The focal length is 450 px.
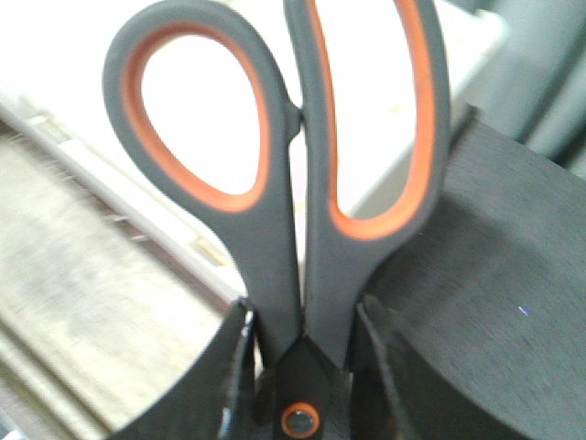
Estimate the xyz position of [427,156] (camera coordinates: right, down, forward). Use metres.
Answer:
(0.033, -0.014, 0.112)

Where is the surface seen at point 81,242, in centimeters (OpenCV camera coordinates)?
(-16.2, 2.4, 34.0)

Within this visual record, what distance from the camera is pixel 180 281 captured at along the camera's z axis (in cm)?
33.2

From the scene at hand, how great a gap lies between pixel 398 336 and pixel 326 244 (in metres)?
0.030

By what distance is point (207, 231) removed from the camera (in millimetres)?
242

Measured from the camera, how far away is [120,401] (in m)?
0.287

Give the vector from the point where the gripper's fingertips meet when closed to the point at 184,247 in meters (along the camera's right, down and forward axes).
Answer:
(-0.062, -0.012, 0.127)

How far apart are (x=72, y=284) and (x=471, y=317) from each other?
313 millimetres

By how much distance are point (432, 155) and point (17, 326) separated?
307mm

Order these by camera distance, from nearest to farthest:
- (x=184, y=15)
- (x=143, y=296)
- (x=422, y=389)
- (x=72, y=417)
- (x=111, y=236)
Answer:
(x=422, y=389) < (x=184, y=15) < (x=72, y=417) < (x=143, y=296) < (x=111, y=236)

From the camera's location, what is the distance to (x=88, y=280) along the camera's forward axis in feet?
1.067

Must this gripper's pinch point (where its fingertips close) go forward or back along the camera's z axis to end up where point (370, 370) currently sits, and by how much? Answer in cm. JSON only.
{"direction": "back", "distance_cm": 3.4}

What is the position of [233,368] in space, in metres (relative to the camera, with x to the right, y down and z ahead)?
(-0.012, 0.029, 0.083)

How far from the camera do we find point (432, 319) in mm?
374

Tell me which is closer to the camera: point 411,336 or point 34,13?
point 34,13

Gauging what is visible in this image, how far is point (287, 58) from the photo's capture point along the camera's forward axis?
11.31 inches

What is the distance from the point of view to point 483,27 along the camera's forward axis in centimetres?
31.3

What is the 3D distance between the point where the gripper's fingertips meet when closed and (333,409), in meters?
0.025

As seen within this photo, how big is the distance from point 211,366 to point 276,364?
0.036 m

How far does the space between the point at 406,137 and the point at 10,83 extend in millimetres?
232

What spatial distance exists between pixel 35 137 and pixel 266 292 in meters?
0.248

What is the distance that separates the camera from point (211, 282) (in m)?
0.253

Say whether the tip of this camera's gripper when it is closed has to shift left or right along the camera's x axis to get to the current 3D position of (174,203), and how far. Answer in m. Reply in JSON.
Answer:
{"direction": "left", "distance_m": 0.032}

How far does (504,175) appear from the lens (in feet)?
1.513

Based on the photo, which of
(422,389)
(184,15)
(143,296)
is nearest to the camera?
(422,389)

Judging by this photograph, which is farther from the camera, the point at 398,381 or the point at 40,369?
the point at 40,369
